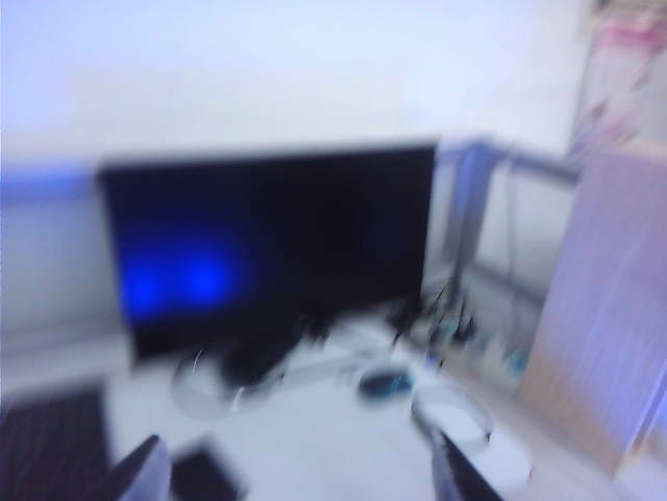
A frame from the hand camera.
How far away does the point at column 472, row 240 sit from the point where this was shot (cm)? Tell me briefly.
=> I'd estimate 108.1 centimetres.
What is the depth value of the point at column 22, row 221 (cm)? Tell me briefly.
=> The point at column 22, row 221 sits about 66.2 centimetres away.
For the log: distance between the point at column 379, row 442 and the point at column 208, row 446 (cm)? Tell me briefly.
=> The distance is about 25.4 centimetres.
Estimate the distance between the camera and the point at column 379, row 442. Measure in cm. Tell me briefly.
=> 72.4 centimetres.
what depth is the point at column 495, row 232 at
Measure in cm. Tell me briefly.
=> Roughly 104.3 centimetres from the viewpoint.
